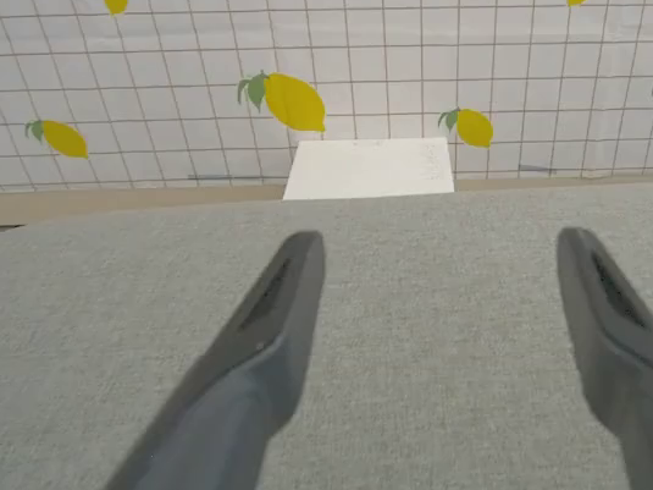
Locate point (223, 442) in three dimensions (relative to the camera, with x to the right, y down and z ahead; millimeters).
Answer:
(-12, 23, 74)

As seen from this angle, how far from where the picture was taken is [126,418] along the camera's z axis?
0.846 ft

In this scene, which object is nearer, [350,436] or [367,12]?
[350,436]

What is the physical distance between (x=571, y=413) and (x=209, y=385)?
0.184 metres

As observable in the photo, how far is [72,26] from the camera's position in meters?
0.817

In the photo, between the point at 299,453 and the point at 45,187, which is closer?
the point at 299,453

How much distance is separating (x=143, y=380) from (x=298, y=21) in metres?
0.617

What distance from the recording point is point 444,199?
0.364 m

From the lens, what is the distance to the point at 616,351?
0.265 feet

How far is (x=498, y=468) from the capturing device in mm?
210

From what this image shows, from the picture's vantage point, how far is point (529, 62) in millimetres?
778

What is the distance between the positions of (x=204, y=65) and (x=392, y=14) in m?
0.265

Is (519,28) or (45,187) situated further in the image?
(45,187)

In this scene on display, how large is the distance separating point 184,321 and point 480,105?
64.1cm

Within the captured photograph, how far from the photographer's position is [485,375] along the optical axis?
0.798ft

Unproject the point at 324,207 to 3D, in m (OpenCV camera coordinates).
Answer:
(-0.002, -0.024, 0.373)

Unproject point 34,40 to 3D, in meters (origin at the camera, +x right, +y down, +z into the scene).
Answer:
(-0.384, -0.272, 0.834)

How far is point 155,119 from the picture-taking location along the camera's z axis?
2.933ft

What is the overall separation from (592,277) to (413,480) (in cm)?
14.2

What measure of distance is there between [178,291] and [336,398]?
0.379 ft

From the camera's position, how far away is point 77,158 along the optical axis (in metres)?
0.949

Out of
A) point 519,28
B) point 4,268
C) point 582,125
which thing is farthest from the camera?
point 582,125

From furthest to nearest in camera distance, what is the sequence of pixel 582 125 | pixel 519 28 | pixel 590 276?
1. pixel 582 125
2. pixel 519 28
3. pixel 590 276
